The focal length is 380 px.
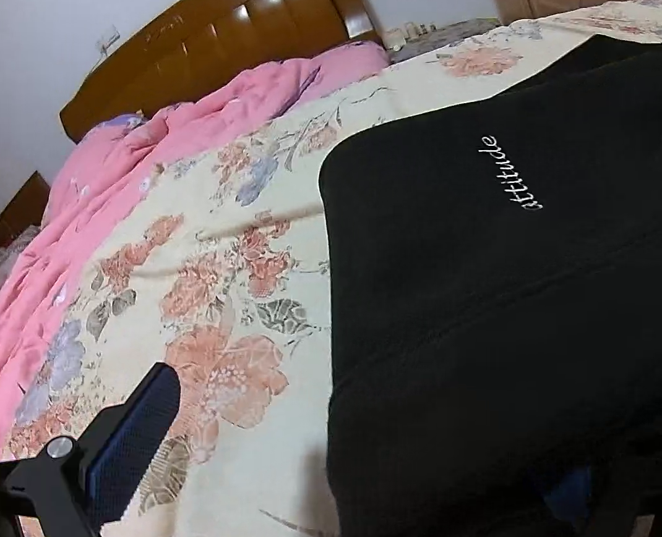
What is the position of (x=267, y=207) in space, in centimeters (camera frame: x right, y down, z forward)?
(-5.5, -5.2, 32.2)

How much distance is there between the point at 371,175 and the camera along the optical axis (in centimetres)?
17.8

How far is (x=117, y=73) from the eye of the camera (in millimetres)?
1585

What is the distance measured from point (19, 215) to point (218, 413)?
11.053ft

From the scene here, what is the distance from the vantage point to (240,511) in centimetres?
13.9

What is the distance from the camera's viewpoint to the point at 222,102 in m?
1.294

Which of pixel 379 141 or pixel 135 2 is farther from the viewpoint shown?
pixel 135 2

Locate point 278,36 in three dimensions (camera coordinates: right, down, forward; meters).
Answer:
(-0.229, -0.997, 1.408)

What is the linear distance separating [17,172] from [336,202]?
123.34 inches

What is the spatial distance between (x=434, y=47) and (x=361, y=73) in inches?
18.30

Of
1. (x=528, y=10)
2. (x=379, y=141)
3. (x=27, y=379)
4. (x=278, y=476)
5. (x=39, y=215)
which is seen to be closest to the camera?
(x=278, y=476)

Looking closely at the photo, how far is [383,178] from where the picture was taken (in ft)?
0.562

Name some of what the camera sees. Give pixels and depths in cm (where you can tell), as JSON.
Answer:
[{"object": "crumpled pink quilt", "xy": [67, 241]}, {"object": "wooden headboard", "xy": [239, 21], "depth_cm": 139.3}, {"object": "black pants", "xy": [555, 287]}, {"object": "bed", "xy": [227, 237], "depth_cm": 32.0}]

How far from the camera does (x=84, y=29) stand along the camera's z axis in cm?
147.4

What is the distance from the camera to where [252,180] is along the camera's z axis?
0.403m

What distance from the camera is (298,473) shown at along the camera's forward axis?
5.66 inches

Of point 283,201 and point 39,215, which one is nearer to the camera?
point 283,201

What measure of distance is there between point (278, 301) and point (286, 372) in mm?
54
